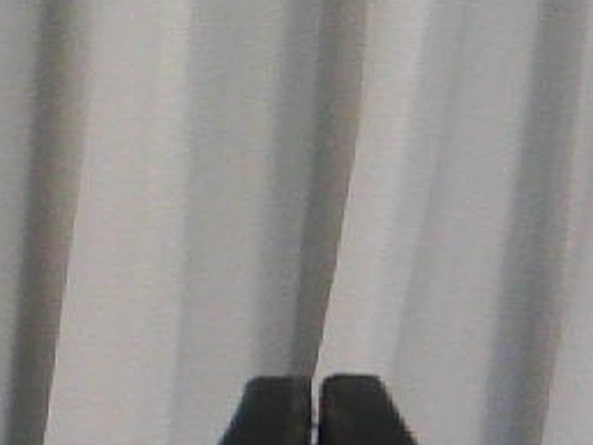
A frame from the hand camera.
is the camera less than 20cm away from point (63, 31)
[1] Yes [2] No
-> 2
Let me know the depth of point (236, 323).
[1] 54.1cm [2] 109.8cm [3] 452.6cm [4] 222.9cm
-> 1
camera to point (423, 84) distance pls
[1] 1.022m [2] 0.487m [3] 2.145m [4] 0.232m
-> 2
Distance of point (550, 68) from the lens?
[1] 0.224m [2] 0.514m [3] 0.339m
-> 2
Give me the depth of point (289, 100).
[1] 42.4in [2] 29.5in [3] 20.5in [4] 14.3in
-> 3
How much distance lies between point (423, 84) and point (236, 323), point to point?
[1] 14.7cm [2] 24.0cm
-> 1
